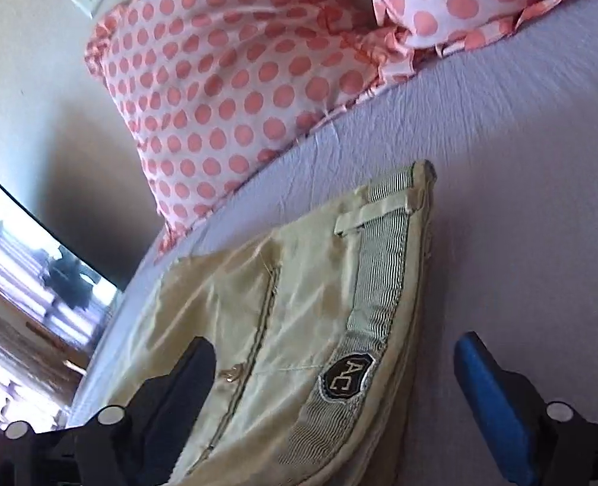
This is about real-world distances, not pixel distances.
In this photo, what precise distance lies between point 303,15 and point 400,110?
0.783ft

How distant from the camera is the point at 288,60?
41.2 centimetres

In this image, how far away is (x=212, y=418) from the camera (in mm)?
211

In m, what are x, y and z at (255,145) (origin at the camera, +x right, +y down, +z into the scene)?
(-0.056, -0.123, 0.451)

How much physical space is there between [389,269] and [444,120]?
147 millimetres

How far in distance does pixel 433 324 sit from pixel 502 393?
72mm

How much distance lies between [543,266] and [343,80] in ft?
1.089

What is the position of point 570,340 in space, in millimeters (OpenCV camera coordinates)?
(90, 33, 95)

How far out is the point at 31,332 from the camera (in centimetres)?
245.2

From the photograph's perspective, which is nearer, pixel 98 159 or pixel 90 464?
pixel 90 464

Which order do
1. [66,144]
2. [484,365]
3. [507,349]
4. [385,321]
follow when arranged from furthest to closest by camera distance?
[66,144]
[385,321]
[507,349]
[484,365]

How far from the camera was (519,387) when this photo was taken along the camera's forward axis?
2.93 inches

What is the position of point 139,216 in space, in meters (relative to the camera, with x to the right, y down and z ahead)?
(-0.455, -0.073, 0.972)

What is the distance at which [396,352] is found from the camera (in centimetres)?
12.8

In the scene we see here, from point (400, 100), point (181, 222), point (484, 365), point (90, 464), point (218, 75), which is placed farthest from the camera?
point (181, 222)

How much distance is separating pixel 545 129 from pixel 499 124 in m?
0.036

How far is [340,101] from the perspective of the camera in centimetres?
39.5

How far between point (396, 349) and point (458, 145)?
14.4 centimetres

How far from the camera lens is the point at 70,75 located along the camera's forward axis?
0.657m

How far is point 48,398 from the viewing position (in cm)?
230.6

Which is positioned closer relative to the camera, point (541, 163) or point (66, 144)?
point (541, 163)

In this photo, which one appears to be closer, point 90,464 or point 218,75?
point 90,464

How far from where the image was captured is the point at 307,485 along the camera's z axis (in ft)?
0.337
